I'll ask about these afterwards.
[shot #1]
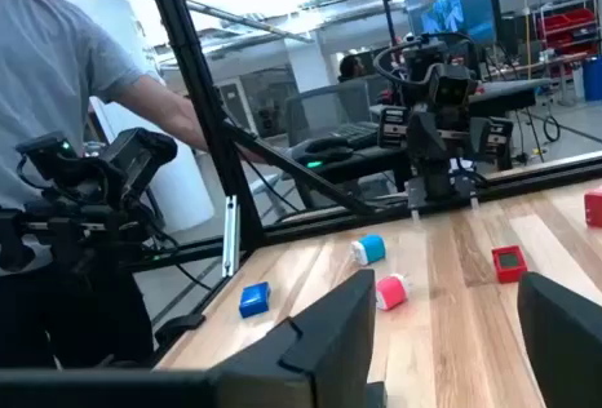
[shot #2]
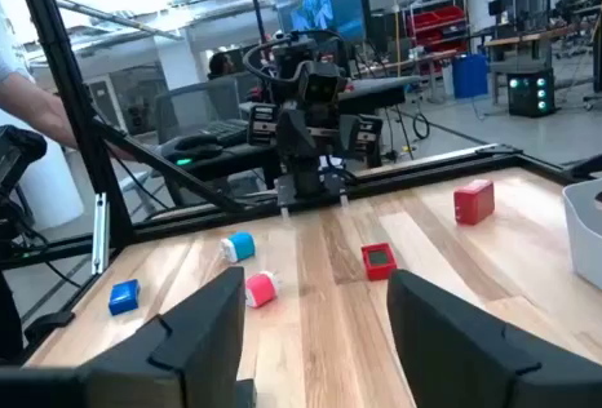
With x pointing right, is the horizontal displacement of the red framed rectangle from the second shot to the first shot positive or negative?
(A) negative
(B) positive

(B) positive

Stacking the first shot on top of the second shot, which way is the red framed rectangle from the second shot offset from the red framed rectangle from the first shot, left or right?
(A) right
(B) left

(B) left

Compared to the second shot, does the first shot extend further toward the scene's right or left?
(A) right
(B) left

(B) left

